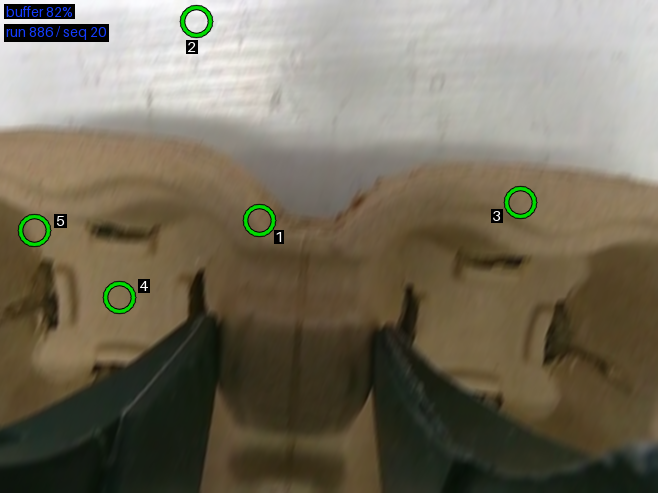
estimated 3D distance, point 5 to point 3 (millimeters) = 134
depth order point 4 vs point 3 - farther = point 4
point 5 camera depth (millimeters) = 168
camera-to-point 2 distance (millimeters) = 183
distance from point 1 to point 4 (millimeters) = 66
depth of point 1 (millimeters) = 134
